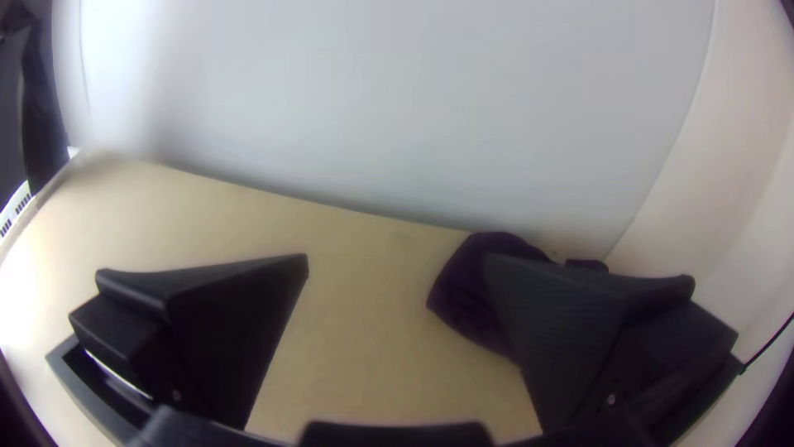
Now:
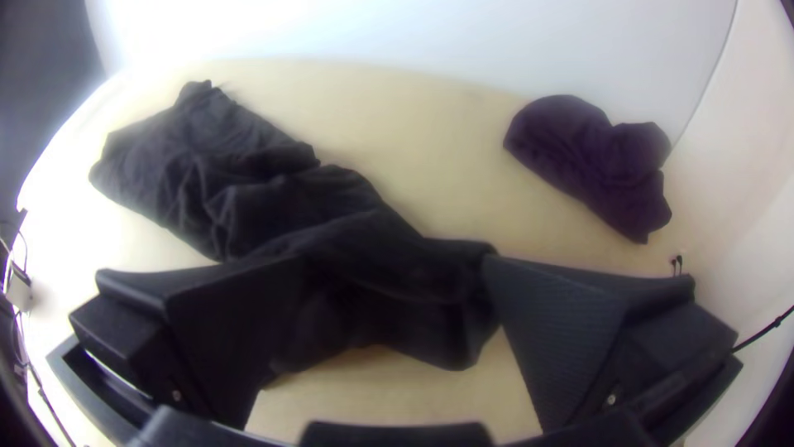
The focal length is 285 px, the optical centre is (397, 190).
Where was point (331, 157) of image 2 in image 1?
hidden
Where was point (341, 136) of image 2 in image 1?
hidden
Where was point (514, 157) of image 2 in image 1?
[436, 316]
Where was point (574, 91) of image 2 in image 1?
[514, 204]
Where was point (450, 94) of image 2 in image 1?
[377, 239]
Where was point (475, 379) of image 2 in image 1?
out of view
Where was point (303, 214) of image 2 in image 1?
hidden
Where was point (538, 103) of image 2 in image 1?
[466, 252]
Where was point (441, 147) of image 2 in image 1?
[362, 313]
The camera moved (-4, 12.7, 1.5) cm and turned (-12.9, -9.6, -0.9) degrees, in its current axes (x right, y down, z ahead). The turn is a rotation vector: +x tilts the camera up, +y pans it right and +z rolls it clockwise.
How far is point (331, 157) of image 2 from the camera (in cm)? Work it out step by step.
In image 1: hidden, so can't triangulate
Depth ≈ 32.1 cm
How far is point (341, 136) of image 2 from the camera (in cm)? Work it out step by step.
In image 1: hidden, so can't triangulate
Depth ≈ 34.6 cm
